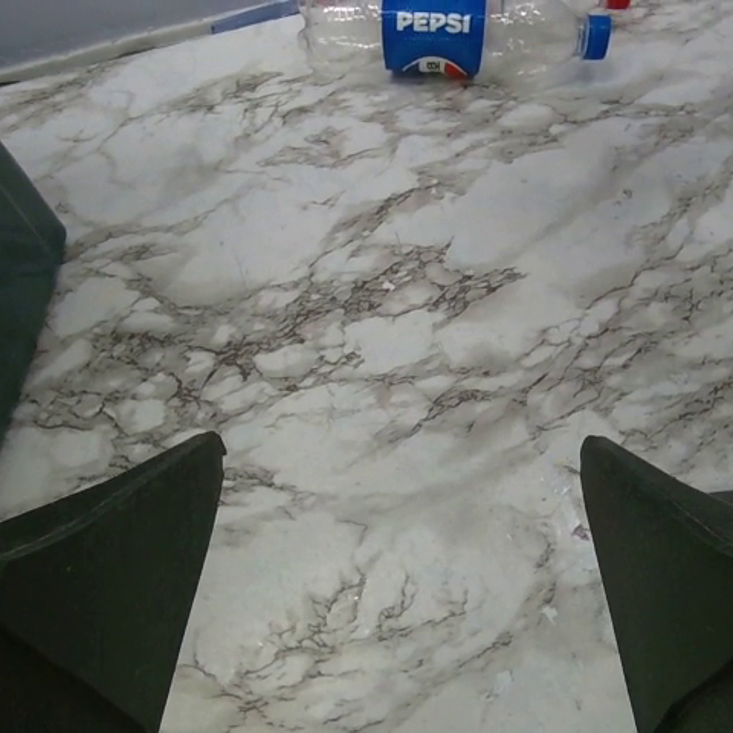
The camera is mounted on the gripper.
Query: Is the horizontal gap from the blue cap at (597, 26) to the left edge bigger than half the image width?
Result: yes
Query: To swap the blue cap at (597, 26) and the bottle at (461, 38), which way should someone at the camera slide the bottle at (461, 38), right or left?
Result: right
